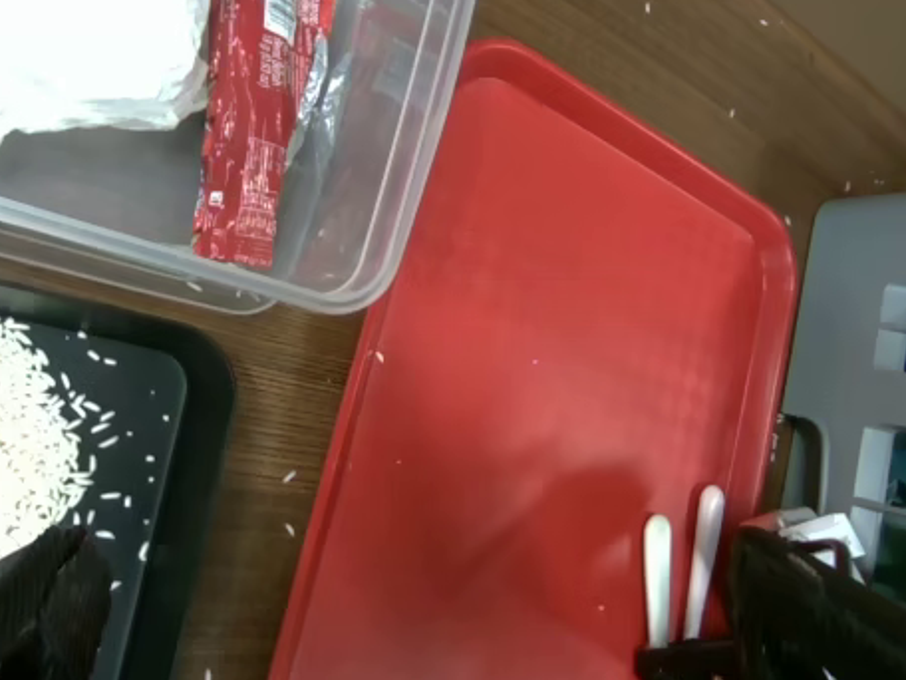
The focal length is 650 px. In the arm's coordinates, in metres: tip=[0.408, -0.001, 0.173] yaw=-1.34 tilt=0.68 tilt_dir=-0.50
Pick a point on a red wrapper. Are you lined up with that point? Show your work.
Red wrapper: at (247, 112)
Where the gripper would land if lowered straight down: (197, 430)
Gap right in the image ≈ 0.013 m
Gap up in the image ≈ 0.123 m
Image right, in the arm's axes = (cos(yaw), sin(yaw)) = (cos(-1.34), sin(-1.34)) = (0.229, -0.973)
Image up, in the arm's axes = (-sin(yaw), cos(yaw)) = (0.973, 0.229)
Move = gap right · image right + gap up · image up = 0.013 · (0.229, -0.973) + 0.123 · (0.973, 0.229) = (0.123, 0.016) m
Goal = tip + move = (0.408, -0.001) + (0.123, 0.016) = (0.531, 0.015) m
Length of the move = √(0.123² + 0.016²) = 0.124 m
Lined up (within 0.02 m)? 0.124 ≥ 0.02, so no
